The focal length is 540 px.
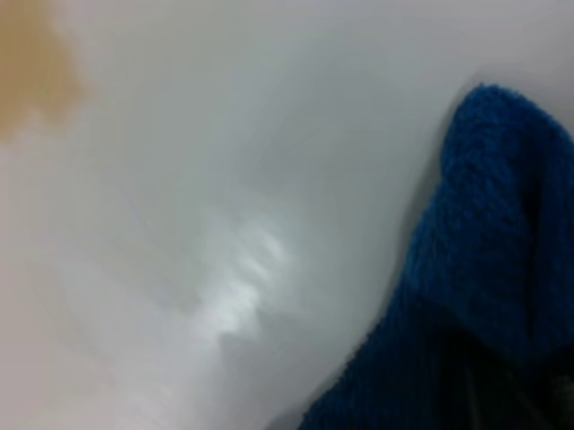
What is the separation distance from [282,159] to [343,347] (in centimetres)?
5.0

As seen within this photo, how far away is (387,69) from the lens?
0.442 feet

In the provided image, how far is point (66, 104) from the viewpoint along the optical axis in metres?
0.135

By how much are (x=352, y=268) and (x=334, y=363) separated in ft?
0.082

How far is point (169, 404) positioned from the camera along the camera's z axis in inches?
5.52

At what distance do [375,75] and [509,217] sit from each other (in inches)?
1.82

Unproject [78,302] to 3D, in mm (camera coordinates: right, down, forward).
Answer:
(-51, 21, 139)

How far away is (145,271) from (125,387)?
0.030 meters

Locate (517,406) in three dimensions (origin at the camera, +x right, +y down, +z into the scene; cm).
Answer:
(3.9, 3.1, 9.2)

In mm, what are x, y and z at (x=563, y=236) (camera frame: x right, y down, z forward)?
(60, 4, 118)

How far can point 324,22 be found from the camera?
0.134 metres

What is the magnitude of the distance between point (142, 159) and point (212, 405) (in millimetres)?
65

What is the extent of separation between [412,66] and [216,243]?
65 millimetres

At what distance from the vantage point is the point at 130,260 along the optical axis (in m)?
0.138

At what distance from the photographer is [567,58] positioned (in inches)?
5.30

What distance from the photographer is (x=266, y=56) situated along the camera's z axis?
0.134m

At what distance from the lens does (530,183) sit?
0.125 m

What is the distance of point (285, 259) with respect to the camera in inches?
5.43
